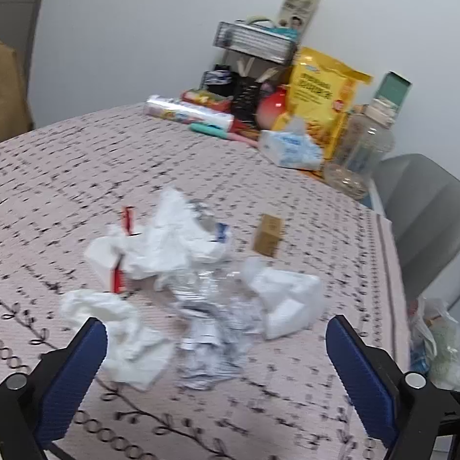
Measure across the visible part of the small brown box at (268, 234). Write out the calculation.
True size: about 5.1 cm
Endpoints: (263, 254), (274, 216)
Size in the image = sqrt((274 - 263)^2 + (254 - 216)^2) = 40 px
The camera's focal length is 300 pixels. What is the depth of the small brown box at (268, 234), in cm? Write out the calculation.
Depth = focal length * true size / size in the image = 300 * 5.1 / 40 = 38.2 cm
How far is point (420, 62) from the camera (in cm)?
72.9
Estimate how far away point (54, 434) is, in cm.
6.1
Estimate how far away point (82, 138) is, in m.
0.475
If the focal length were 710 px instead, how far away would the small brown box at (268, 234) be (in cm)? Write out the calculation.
Depth = focal length * true size / size in the image = 710 * 5.1 / 40 = 90.5 cm
